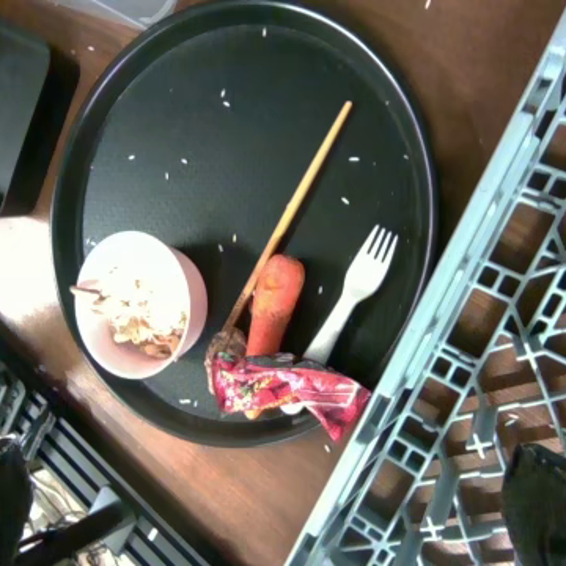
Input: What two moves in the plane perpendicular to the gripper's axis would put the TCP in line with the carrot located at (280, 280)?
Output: Right by 0.8 cm, then down by 8.4 cm.
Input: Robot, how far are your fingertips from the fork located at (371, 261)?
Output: 29.0 cm.
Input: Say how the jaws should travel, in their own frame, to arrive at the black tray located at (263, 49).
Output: Left by 0.6 cm, then up by 7.2 cm, then forward by 38.3 cm.
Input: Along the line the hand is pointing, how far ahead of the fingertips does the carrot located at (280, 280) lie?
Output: 27.1 cm.
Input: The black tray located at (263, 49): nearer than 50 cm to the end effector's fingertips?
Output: Yep.
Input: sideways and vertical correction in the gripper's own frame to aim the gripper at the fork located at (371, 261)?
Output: Right by 7.4 cm, then down by 6.9 cm.
